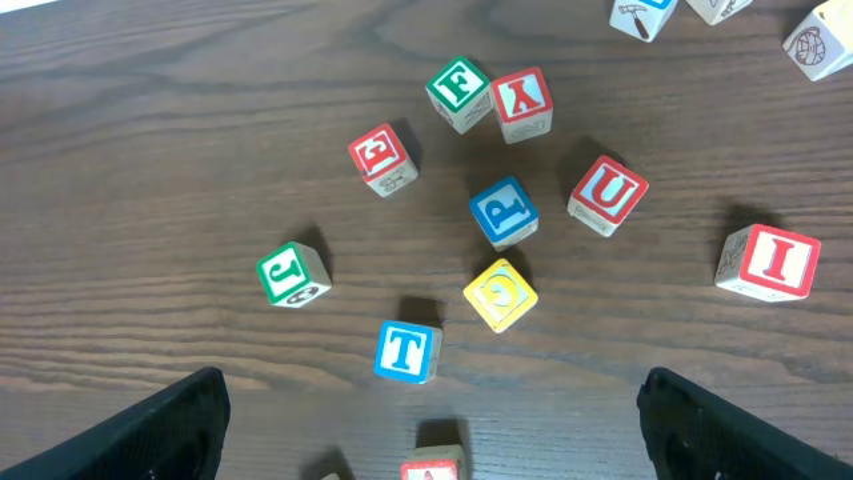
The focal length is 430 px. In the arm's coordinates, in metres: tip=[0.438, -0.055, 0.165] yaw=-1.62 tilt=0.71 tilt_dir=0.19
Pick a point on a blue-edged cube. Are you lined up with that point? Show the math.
Blue-edged cube: at (504, 212)
Going straight down, the gripper lands at: (483, 362)
Error right in the picture: about 0.016 m
Error up in the picture: about 0.082 m
Picture right, in the arm's axes = (cos(yaw), sin(yaw)) = (cos(-1.62), sin(-1.62)) = (-0.049, -0.999)
Picture up, in the arm's axes = (-sin(yaw), cos(yaw)) = (0.999, -0.049)
Move = error right * picture right + error up * picture up = 0.016 * (-0.049, -0.999) + 0.082 * (0.999, -0.049) = (0.081, -0.020) m
Goal = tip + move = (0.438, -0.055) + (0.081, -0.020) = (0.519, -0.075) m
Length of the move = sqrt(0.081^2 + (-0.020)^2) = 0.083 m
Lined up (within 0.02 m)? 0.083 >= 0.02, so no
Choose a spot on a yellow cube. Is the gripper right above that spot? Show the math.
Yellow cube: at (501, 295)
Going straight down, the gripper lands at: (483, 362)
Error right in the picture: about 0.013 m
Error up in the picture: about 0.037 m
Picture right, in the arm's axes = (cos(yaw), sin(yaw)) = (cos(-1.62), sin(-1.62)) = (-0.049, -0.999)
Picture up, in the arm's axes = (-sin(yaw), cos(yaw)) = (0.999, -0.049)
Move = error right * picture right + error up * picture up = 0.013 * (-0.049, -0.999) + 0.037 * (0.999, -0.049) = (0.036, -0.015) m
Goal = tip + move = (0.438, -0.055) + (0.036, -0.015) = (0.474, -0.070) m
Length of the move = sqrt(0.036^2 + (-0.015)^2) = 0.039 m
Lined up (within 0.02 m)? 0.039 >= 0.02, so no
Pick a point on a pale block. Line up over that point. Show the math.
Pale block: at (291, 271)
Going straight down, the gripper lands at: (483, 362)
Error right in the picture: about -0.113 m
Error up in the picture: about 0.054 m
Picture right, in the arm's axes = (cos(yaw), sin(yaw)) = (cos(-1.62), sin(-1.62)) = (-0.049, -0.999)
Picture up, in the arm's axes = (-sin(yaw), cos(yaw)) = (0.999, -0.049)
Move = error right * picture right + error up * picture up = -0.113 * (-0.049, -0.999) + 0.054 * (0.999, -0.049) = (0.059, 0.110) m
Goal = tip + move = (0.438, -0.055) + (0.059, 0.110) = (0.497, 0.055) m
Length of the move = sqrt(0.059^2 + 0.110^2) = 0.125 m
Lined up before moving (within 0.02 m)? 0.125 >= 0.02, so no
